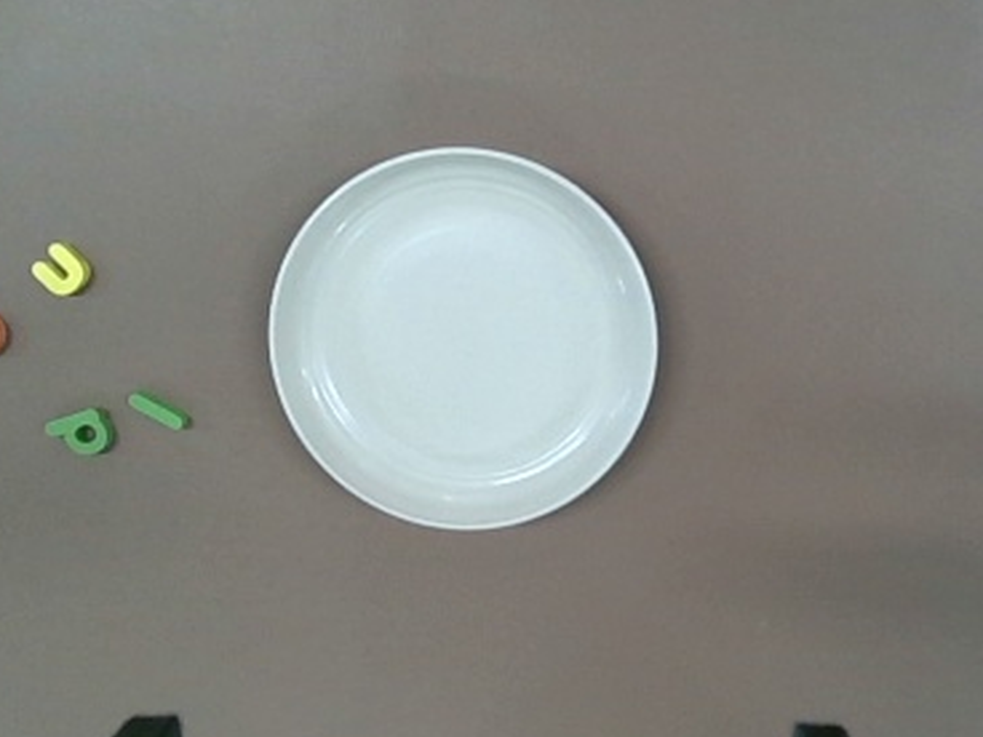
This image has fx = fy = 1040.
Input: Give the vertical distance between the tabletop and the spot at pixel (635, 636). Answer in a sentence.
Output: The spot at pixel (635, 636) is 0.000 m above the tabletop.
